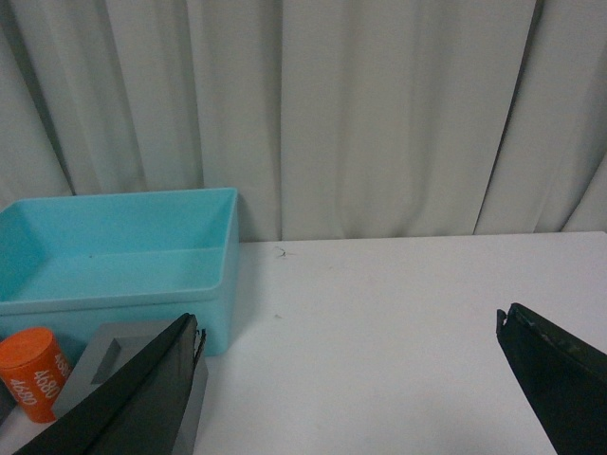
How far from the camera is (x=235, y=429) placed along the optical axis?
1.133 ft

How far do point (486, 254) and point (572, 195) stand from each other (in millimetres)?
175

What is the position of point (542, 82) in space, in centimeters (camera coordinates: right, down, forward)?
(30.3, -19.0, 47.6)

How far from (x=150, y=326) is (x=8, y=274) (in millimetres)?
295

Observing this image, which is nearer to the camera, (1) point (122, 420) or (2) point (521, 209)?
(1) point (122, 420)

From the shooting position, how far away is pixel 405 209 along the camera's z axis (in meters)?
0.603

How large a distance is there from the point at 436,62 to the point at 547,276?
1.108 ft

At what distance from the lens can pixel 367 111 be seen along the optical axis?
0.508 m

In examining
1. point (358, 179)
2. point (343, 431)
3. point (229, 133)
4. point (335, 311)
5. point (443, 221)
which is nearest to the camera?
point (343, 431)

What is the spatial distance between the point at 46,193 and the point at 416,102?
0.551 meters

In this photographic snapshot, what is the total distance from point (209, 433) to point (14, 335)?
198mm

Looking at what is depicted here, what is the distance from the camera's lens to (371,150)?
0.542m

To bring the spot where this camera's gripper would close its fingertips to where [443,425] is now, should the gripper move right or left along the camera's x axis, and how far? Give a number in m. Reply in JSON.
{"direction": "right", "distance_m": 0.121}

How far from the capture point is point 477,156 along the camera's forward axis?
0.536 m

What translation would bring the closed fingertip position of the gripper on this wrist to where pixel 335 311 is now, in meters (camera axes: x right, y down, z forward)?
(0.031, 0.078, 0.379)

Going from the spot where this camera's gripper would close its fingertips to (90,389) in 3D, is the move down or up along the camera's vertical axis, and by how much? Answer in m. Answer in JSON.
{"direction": "down", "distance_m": 0.099}

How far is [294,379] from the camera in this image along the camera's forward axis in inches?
15.44

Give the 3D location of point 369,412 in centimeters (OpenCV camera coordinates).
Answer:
(6.2, 17.3, 35.9)

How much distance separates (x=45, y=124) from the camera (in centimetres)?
52.8

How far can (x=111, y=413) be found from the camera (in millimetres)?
66

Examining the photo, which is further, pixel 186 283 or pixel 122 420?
pixel 186 283

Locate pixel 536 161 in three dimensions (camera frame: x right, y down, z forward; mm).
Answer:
(335, -102, 541)

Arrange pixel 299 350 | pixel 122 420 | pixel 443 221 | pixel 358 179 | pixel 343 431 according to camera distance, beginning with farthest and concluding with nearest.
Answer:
pixel 443 221
pixel 358 179
pixel 299 350
pixel 343 431
pixel 122 420

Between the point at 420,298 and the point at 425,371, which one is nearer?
the point at 425,371

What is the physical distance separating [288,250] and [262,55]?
0.281 metres

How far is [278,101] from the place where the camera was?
0.500 meters

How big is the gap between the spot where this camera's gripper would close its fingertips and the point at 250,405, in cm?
31.0
